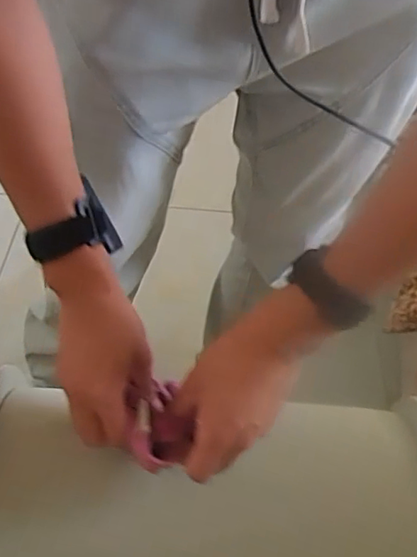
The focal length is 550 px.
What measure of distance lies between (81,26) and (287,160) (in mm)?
233

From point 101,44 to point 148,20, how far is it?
42 mm

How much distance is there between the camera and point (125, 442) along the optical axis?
0.40 meters

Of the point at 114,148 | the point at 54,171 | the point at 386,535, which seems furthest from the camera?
the point at 386,535

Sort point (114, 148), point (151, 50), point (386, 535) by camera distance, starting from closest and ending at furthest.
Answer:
point (151, 50)
point (114, 148)
point (386, 535)

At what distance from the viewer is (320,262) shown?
36.8 centimetres

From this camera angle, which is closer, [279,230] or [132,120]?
[132,120]

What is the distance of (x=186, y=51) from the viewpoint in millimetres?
451

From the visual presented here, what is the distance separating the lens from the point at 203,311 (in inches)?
44.72

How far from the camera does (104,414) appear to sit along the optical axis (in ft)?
1.33

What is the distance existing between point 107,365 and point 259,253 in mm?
255

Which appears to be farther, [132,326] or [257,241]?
[257,241]

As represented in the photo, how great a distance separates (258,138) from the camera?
58.0 cm

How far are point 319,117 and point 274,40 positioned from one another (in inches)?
4.01

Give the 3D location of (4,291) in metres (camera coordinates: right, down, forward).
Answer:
(-0.417, 0.028, 1.111)

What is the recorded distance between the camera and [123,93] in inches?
18.17

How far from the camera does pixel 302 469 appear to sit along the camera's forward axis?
0.62 m

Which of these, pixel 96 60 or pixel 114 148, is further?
pixel 114 148

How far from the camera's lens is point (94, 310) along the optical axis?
40.9 centimetres

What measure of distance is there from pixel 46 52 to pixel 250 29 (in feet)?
0.54

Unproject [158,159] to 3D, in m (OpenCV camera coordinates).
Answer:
(-0.050, -0.117, 0.545)

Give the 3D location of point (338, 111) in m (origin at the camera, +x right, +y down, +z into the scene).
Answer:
(0.119, -0.153, 0.517)

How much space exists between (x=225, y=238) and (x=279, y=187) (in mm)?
570
